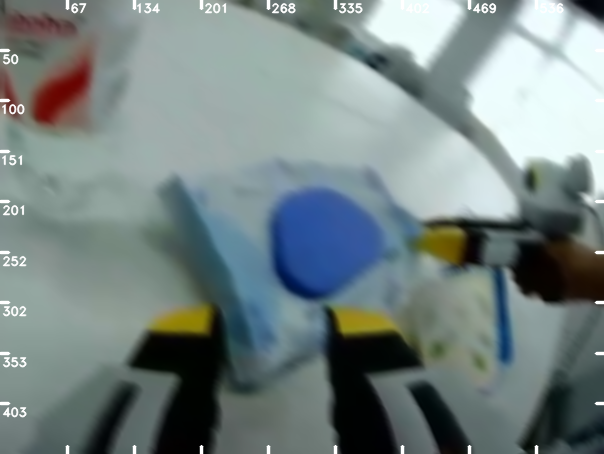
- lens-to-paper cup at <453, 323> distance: 15 centimeters
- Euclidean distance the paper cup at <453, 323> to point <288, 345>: 11 centimeters
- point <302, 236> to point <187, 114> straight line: 14 centimeters
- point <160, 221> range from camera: 14 centimeters
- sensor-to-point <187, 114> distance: 20 centimeters
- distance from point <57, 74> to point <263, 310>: 13 centimeters
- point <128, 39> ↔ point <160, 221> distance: 10 centimeters
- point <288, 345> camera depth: 13 centimeters
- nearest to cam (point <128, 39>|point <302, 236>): point <128, 39>
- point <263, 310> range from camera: 13 centimeters
